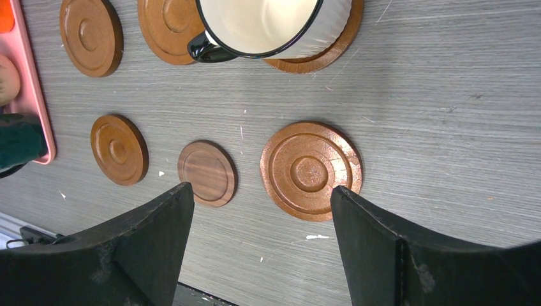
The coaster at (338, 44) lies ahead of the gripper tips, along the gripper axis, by 14.6 cm.
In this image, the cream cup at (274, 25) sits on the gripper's right.
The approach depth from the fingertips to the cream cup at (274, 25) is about 17.6 cm.
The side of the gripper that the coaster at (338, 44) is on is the right.
